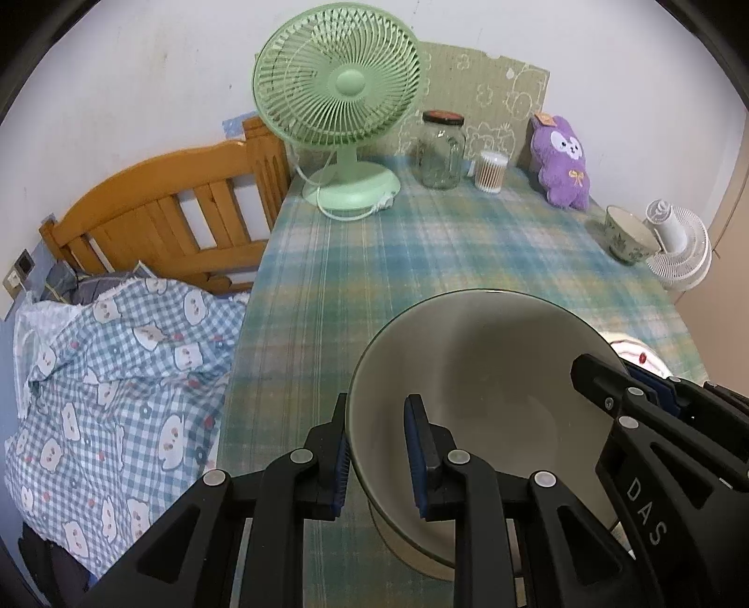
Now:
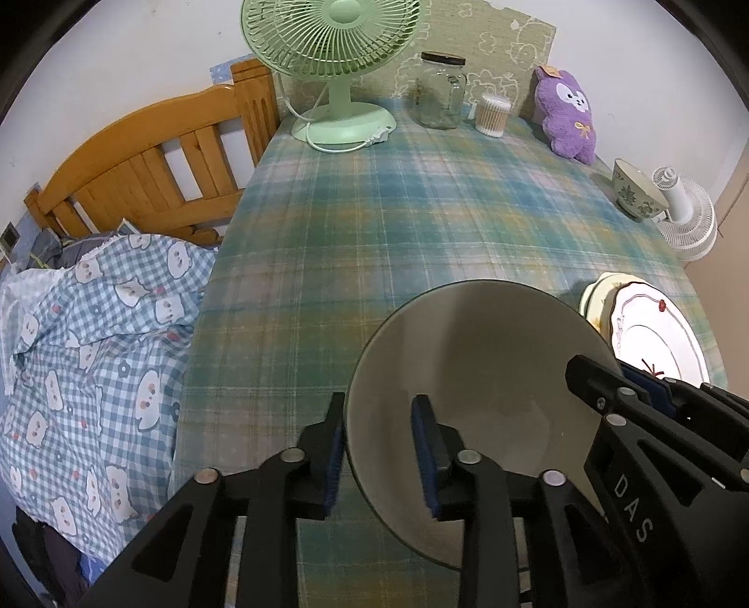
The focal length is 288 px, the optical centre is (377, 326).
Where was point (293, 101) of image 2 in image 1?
[303, 162]
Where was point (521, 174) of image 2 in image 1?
[516, 234]
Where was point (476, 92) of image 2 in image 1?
[475, 145]
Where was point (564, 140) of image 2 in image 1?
[559, 190]
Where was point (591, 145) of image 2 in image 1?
[585, 192]
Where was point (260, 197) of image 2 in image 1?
[278, 267]
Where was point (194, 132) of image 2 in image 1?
[208, 185]
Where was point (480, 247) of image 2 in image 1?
hidden
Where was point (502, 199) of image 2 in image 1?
[497, 265]
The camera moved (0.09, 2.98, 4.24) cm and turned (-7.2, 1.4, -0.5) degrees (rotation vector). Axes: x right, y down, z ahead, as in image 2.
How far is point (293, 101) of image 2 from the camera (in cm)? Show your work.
In image 1: (303, 162)
Lens distortion: too large to triangulate
Depth by eye ≈ 42.6 cm
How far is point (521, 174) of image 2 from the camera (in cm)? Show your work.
In image 1: (516, 234)
Lens distortion: too large to triangulate
Depth by eye ≈ 33.5 cm
